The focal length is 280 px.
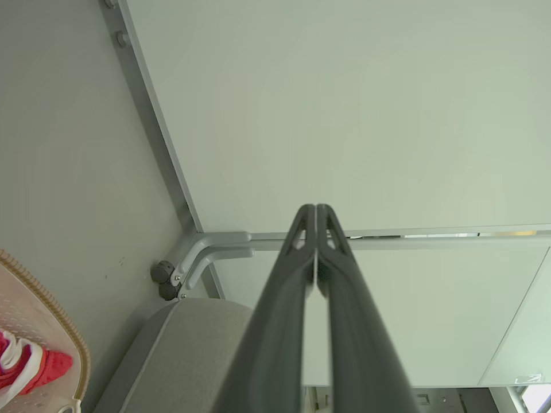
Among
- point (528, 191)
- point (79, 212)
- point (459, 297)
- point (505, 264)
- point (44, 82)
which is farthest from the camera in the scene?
point (459, 297)

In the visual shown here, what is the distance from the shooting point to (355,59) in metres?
0.607

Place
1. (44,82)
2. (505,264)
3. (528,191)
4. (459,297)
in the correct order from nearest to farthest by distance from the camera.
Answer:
(44,82)
(528,191)
(505,264)
(459,297)

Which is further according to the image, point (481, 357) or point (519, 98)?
point (481, 357)

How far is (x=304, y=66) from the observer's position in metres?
0.635

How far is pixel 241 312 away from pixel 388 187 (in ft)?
1.692

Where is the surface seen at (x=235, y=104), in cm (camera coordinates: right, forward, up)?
(-9.7, 71.2, 25.6)

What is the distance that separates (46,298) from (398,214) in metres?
0.805

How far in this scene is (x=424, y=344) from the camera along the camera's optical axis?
117.0cm

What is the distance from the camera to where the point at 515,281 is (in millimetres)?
905

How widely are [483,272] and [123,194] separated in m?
1.138

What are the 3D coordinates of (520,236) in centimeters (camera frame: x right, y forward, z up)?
(78.0, 80.4, -9.8)

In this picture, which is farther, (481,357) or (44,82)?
(481,357)

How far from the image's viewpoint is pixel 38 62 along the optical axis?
1.713 ft

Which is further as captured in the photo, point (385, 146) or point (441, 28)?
point (385, 146)

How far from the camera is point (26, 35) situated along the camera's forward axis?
0.499 metres

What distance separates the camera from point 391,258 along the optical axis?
0.926 meters

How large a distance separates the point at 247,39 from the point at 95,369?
0.789m

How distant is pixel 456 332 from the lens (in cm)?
110.0

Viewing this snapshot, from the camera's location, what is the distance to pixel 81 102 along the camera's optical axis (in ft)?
2.016

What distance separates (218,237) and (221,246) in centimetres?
5.0

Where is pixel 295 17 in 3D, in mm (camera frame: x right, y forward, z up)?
(44, 581, 405)

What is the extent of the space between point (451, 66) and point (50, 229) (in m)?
0.883
